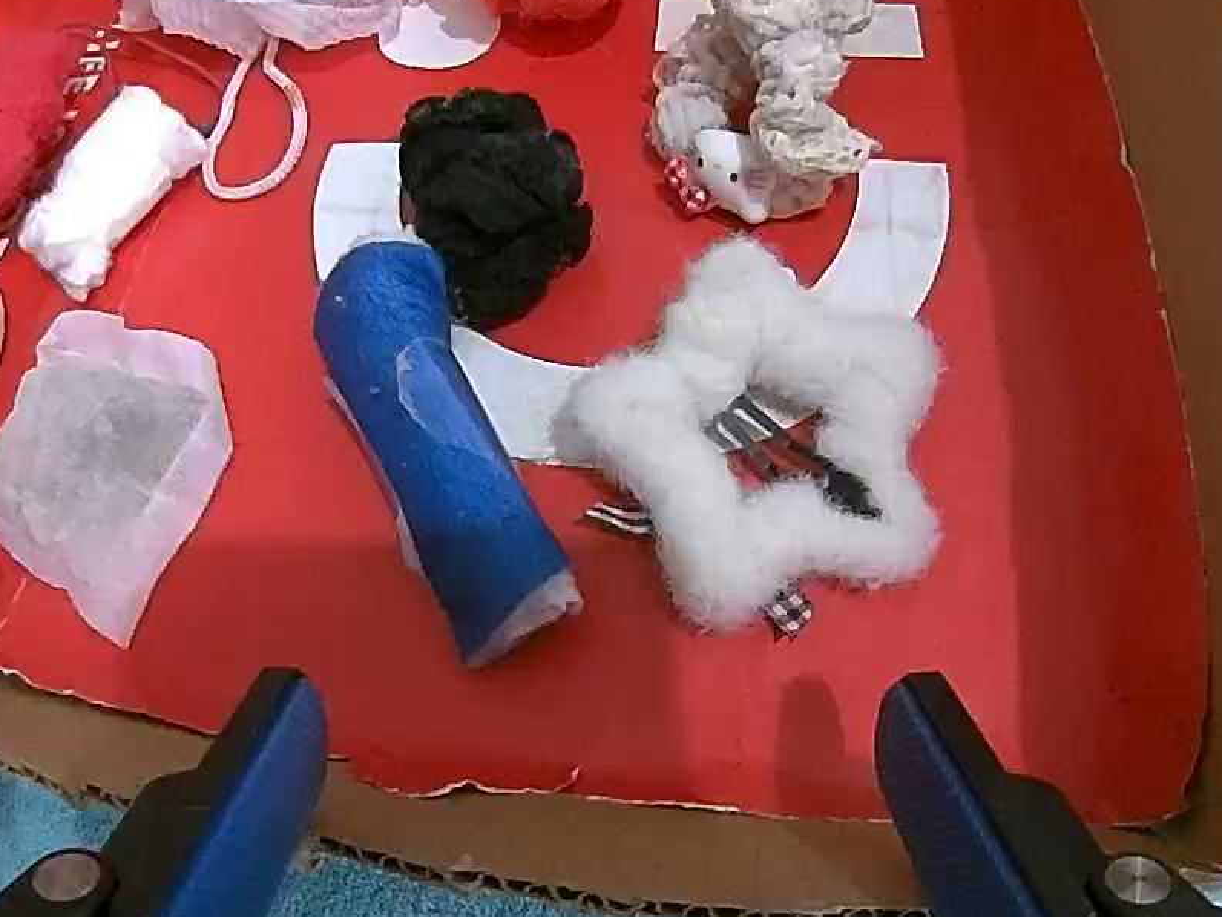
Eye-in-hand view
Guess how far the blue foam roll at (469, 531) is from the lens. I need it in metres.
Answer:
From where the picture was taken, the blue foam roll at (469, 531) is about 0.15 m away.
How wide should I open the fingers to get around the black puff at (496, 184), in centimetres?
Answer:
Measured across, the black puff at (496, 184) comes to 3 cm.
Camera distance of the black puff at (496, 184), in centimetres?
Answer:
In camera coordinates, the black puff at (496, 184) has a depth of 16 cm.
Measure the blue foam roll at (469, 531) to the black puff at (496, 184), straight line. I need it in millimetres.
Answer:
Taking depth into account, the blue foam roll at (469, 531) and the black puff at (496, 184) are 59 mm apart.
